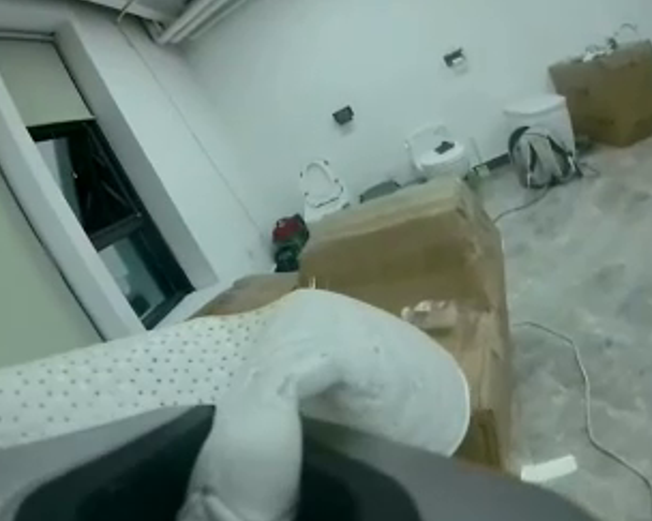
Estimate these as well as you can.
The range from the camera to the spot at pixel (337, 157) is 10 feet.
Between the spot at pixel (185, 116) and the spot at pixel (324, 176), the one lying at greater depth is the spot at pixel (324, 176).
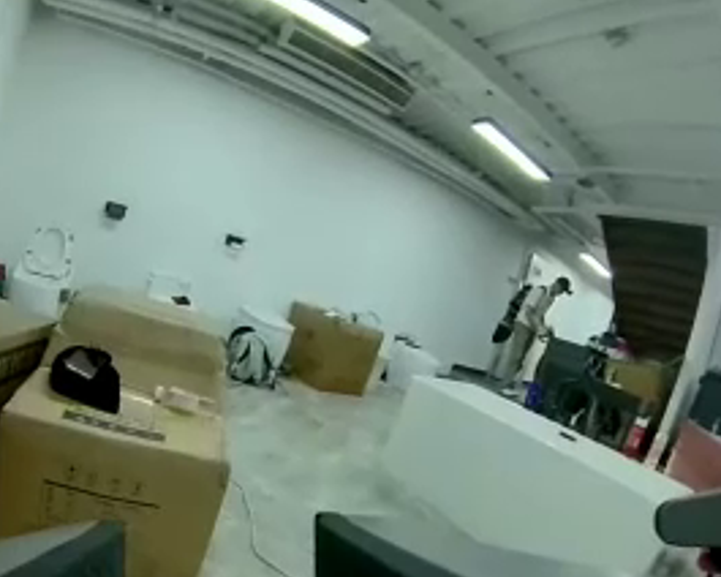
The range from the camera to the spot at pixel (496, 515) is 6 feet.
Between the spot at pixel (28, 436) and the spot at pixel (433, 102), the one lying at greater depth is the spot at pixel (433, 102).
